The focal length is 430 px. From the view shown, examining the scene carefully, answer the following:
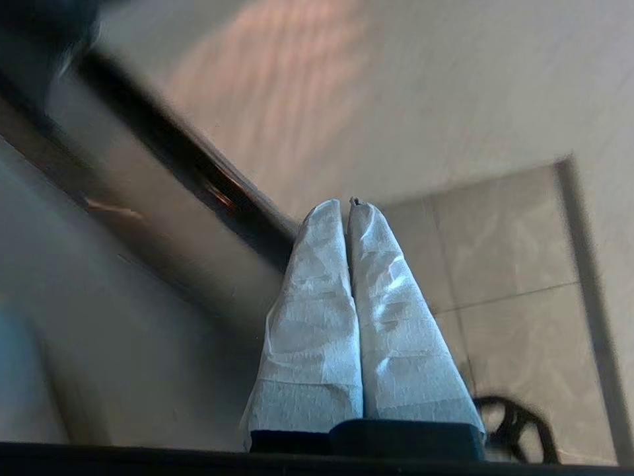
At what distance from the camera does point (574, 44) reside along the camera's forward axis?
0.337m

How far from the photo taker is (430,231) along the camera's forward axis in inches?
14.64

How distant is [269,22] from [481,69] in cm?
18.7

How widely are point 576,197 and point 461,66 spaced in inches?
5.65

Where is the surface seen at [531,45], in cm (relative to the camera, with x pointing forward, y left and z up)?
(33.8, -16.9, 15.2)

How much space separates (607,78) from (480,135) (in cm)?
10.5

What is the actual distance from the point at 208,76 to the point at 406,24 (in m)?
0.180

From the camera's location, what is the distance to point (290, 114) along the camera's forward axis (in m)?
0.378

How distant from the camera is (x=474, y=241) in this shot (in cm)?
36.8

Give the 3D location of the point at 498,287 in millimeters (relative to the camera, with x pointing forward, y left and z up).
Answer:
(374, -158, -43)

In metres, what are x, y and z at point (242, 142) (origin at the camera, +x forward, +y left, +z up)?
(0.386, 0.069, 0.087)

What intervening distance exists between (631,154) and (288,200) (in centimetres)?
28.3

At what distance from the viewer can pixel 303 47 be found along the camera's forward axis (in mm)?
376

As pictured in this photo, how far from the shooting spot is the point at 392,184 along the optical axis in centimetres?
36.9

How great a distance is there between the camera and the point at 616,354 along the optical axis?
37.0 cm

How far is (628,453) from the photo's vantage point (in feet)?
1.259

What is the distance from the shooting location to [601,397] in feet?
1.244

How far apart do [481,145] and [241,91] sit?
0.701ft
